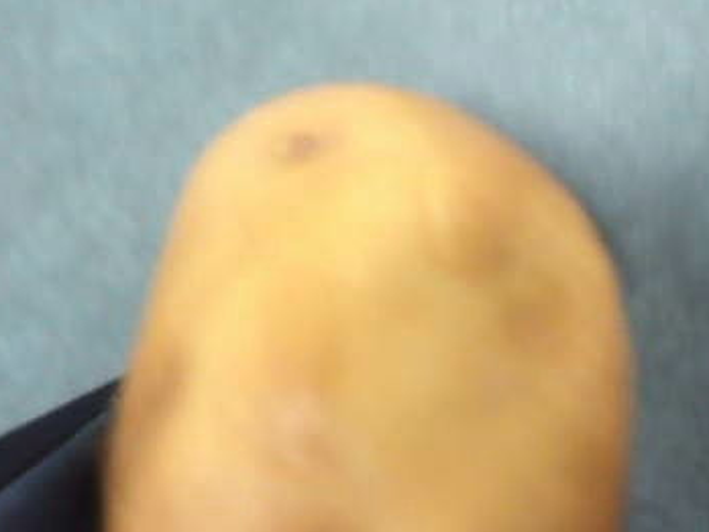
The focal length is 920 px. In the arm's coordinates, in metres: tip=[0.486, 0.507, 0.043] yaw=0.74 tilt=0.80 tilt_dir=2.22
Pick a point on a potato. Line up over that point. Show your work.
Potato: at (367, 386)
Spot straight below the gripper: (481, 396)
Gap right in the image ≈ -0.015 m
Gap up in the image ≈ -0.009 m
Image right, in the arm's axes = (cos(yaw), sin(yaw)) = (cos(0.74), sin(0.74)) = (0.738, 0.674)
Image up, in the arm's axes = (-sin(yaw), cos(yaw)) = (-0.674, 0.738)
Move = gap right × image right + gap up × image up = -0.015 × (0.738, 0.674) + (-0.009) × (-0.674, 0.738) = (-0.005, -0.017) m
Goal = tip + move = (0.486, 0.507) + (-0.005, -0.017) = (0.481, 0.490) m
Length of the move = √((-0.005)² + (-0.017)²) = 0.018 m
Lined up already (within 0.02 m)? 0.018 < 0.02, so yes
